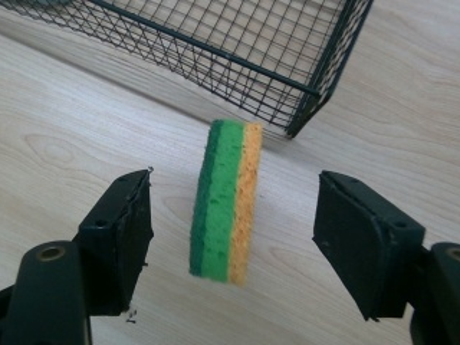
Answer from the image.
### How much length does the sponge have, in centimetres? Digits only.
7.7

### Width of the sponge please. [centimetres] Digits only.
2.6

